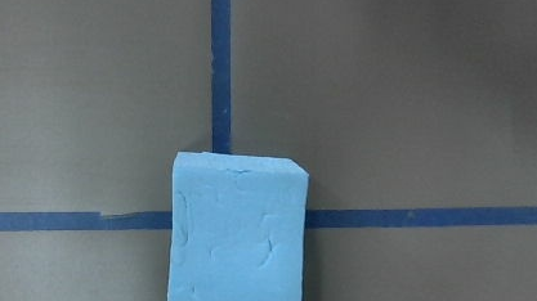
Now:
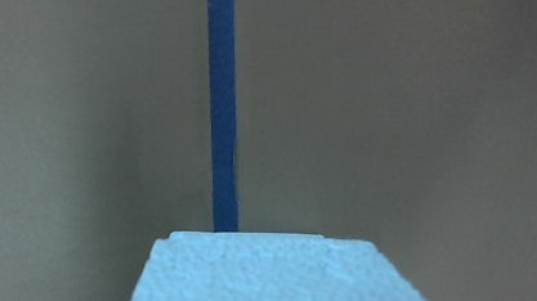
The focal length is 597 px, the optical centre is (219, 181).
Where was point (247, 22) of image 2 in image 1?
out of view
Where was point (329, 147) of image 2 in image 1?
out of view
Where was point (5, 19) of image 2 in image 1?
out of view
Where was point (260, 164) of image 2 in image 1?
out of view
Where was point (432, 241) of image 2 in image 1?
out of view
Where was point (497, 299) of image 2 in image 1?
out of view
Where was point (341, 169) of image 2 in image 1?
out of view
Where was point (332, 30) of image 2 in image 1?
out of view
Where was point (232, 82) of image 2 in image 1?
out of view
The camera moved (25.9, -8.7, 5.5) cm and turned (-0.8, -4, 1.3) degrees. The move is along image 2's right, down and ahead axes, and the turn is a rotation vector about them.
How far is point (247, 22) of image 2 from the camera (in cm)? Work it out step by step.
Match in image 1: out of view, so can't triangulate
Depth by eye ~ 22.6 cm
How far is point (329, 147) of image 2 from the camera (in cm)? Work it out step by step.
Match in image 1: out of view, so can't triangulate
Depth by eye ~ 23.3 cm
